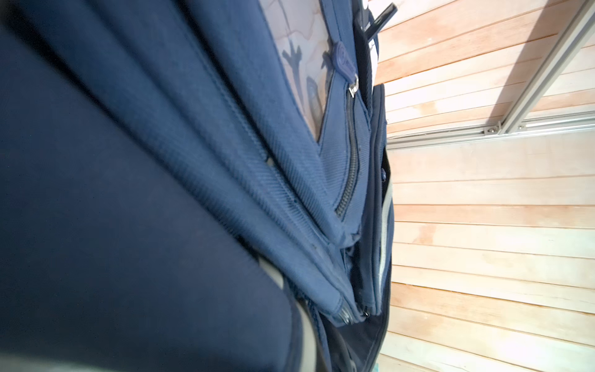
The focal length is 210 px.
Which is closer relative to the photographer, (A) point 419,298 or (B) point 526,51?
(B) point 526,51

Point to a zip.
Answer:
(351,167)

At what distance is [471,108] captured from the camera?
587 millimetres

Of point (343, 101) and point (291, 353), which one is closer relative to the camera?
point (291, 353)

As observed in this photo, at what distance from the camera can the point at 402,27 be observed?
0.402 metres

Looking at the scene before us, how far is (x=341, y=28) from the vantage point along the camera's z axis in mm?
141

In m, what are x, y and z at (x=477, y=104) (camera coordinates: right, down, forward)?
(0.511, -0.222, 0.571)

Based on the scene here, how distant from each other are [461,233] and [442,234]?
46 millimetres

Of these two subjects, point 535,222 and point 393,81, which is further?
point 535,222

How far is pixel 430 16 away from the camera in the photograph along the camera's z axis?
38.0 cm

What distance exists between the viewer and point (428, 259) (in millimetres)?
655

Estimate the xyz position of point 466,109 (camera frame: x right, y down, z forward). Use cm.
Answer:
(50.0, -21.8, 59.2)

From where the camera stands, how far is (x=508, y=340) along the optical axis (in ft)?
1.765

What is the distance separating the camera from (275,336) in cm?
6.2

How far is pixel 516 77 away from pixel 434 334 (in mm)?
658

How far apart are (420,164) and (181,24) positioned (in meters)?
0.826

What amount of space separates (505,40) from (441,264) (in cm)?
54.0

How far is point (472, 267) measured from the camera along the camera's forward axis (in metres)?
0.603
